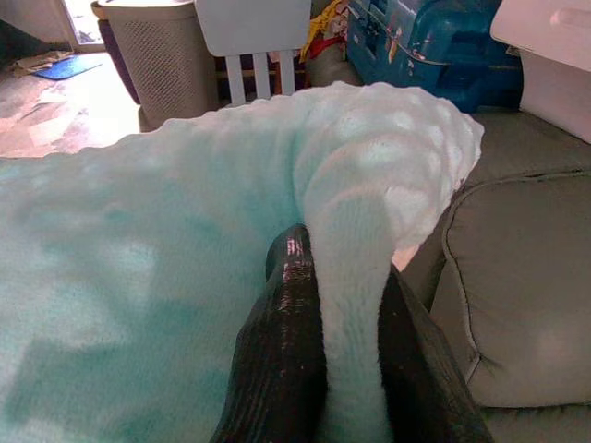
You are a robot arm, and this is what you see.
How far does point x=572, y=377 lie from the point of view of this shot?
It's about 35.6cm away.
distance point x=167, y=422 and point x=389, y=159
approx 7.6cm
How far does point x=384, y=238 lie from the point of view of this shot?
Maybe 6.7cm.
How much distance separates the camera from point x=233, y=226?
11.2cm from the camera.
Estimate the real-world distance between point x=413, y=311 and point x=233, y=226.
Roughly 6.4cm.
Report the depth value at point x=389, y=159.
Somewhere near 9.2cm.
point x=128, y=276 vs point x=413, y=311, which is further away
Point x=128, y=276 sits farther back.
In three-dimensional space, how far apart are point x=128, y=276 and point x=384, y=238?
Looks like 6.8cm.
